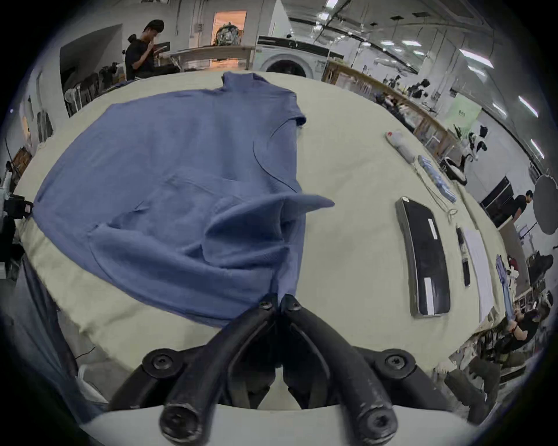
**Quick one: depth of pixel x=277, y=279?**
Roughly 5 in.

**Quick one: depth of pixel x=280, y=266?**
Roughly 5 in.

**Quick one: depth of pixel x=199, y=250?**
Roughly 5 in.

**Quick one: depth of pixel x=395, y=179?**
Roughly 9 in.

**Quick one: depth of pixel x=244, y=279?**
Roughly 4 in.

